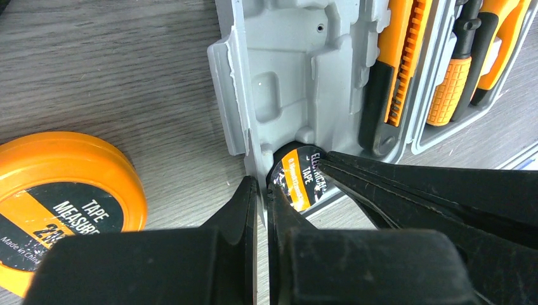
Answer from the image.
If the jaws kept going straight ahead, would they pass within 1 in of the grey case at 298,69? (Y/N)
N.
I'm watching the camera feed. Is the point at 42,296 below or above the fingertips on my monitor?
Below.
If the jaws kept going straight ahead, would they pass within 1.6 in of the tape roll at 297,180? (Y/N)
Y.
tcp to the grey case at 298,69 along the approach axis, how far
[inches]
Approximately 1.4 in.
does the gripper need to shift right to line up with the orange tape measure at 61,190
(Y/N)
N.
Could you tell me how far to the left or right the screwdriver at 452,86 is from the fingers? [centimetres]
Right by 13.6 cm.
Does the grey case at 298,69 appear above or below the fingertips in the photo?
Above.
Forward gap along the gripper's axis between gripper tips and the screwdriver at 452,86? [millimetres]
Approximately 81 mm.
